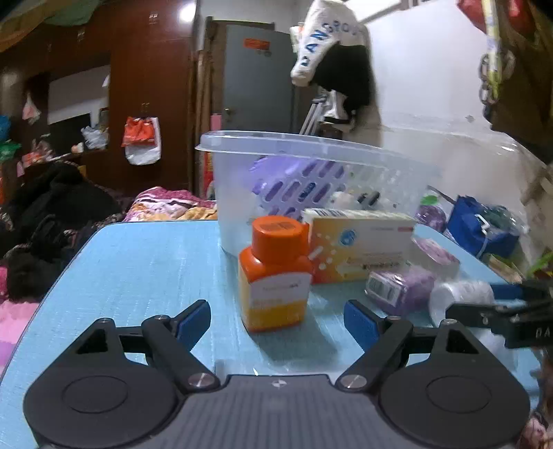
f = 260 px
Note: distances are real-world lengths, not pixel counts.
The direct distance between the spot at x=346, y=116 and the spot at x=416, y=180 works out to 1.29m.
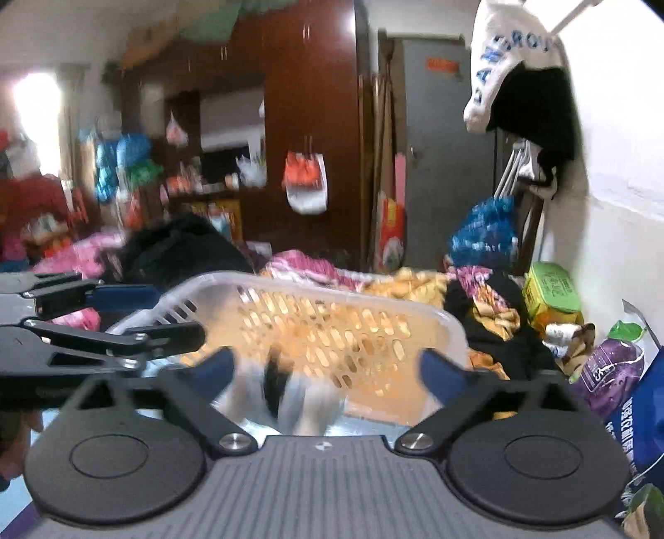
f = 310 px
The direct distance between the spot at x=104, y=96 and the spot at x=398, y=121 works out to 3.48m.
